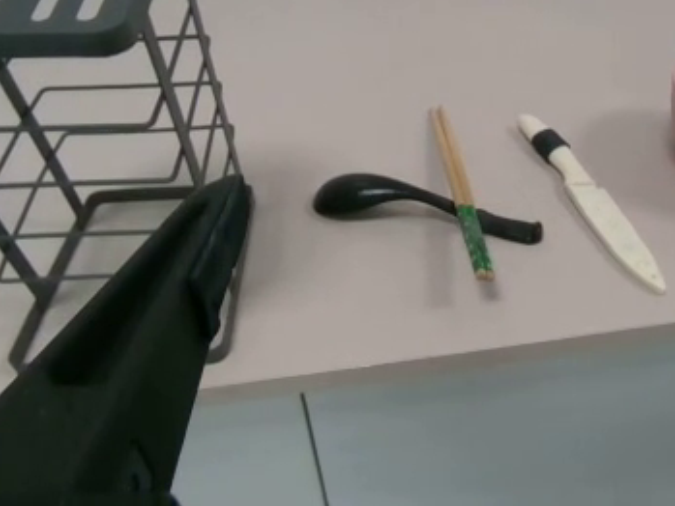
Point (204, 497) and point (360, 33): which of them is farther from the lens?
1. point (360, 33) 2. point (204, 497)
1
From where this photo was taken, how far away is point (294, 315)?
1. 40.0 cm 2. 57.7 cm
1
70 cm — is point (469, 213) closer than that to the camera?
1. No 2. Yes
2
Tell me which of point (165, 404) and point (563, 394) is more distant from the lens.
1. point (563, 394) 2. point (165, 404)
1
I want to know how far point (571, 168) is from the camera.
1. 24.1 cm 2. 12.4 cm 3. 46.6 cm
3
